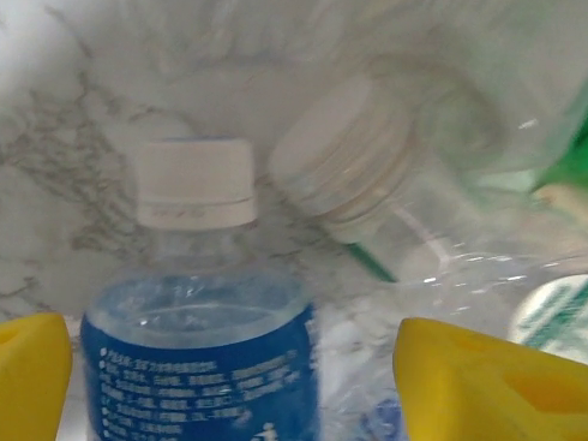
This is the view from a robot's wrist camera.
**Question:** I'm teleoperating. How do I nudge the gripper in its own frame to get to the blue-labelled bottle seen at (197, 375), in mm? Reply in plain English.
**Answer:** Go 7 mm left, 9 mm down and 2 mm back.

